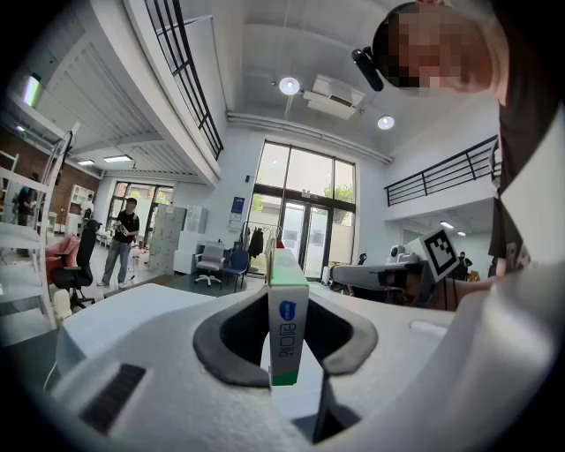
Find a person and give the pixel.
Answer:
[123,237]

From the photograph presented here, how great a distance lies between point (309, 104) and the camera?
321.2 centimetres

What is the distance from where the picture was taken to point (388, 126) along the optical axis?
2851 mm

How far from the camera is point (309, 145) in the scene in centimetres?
419.1

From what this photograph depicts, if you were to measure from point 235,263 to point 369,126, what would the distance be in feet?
20.095

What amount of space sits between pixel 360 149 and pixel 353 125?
93.7 centimetres

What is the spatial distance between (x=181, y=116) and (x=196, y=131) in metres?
0.468

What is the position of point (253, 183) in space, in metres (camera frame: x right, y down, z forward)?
(-0.815, -1.130, 3.683)

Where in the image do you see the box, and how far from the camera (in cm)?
[289,309], 9.5 cm

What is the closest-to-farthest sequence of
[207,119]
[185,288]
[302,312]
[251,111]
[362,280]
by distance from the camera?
[302,312] → [362,280] → [185,288] → [207,119] → [251,111]

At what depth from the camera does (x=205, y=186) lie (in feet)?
11.282

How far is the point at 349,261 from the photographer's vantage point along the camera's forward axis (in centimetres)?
403.8

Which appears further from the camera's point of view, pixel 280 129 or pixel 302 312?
pixel 280 129

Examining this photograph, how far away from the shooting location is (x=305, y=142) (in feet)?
13.479

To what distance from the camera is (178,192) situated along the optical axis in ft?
10.775

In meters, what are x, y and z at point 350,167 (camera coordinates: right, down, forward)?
(2.622, -2.146, 4.623)

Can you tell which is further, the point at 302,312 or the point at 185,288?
the point at 185,288

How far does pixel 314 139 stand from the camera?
414.6 centimetres

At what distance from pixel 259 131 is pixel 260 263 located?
4.297 meters
